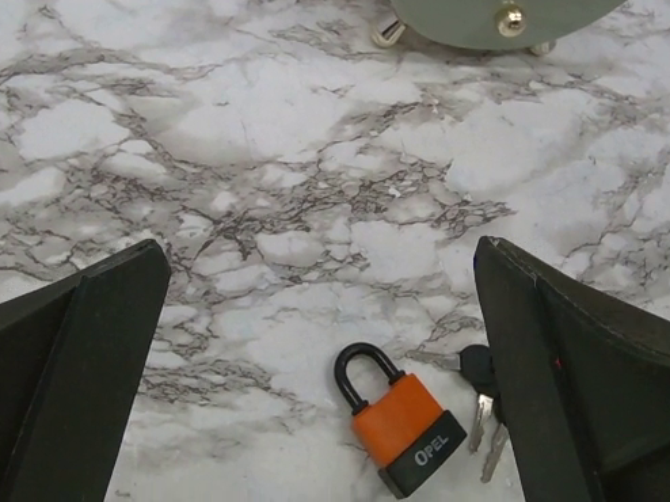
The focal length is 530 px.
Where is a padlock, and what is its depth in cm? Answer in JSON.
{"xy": [404, 430], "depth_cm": 25.8}
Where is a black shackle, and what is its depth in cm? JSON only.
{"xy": [357, 349], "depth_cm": 28.6}
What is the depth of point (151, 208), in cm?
30.0
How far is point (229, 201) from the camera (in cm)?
31.6
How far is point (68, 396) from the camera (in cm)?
9.5
